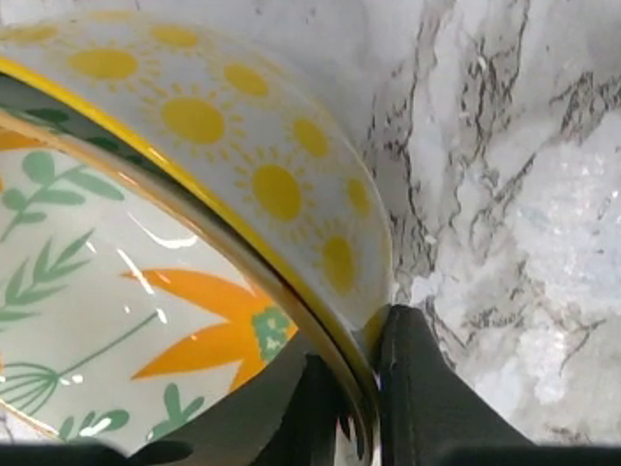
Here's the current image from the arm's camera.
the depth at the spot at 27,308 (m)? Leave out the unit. 0.184
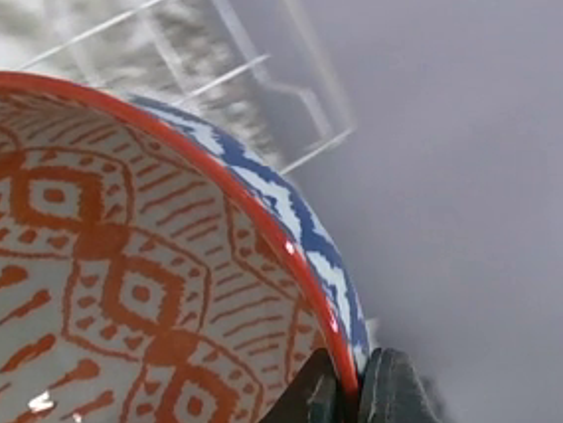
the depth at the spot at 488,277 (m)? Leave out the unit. 0.708
